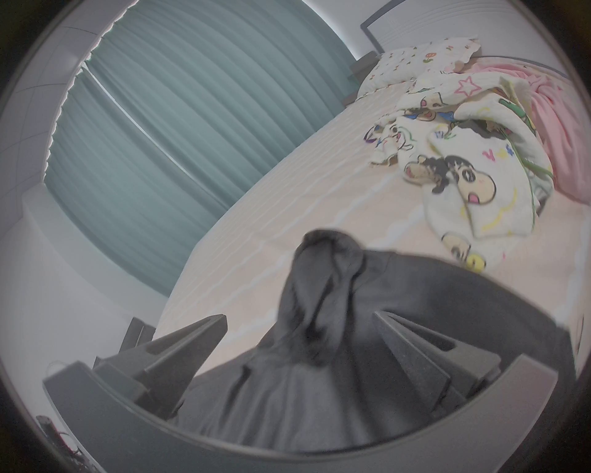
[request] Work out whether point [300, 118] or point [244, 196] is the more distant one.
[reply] point [300, 118]
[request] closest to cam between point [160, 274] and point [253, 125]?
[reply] point [253, 125]
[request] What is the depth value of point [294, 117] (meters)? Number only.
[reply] 1.065
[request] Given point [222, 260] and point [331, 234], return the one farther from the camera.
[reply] point [222, 260]
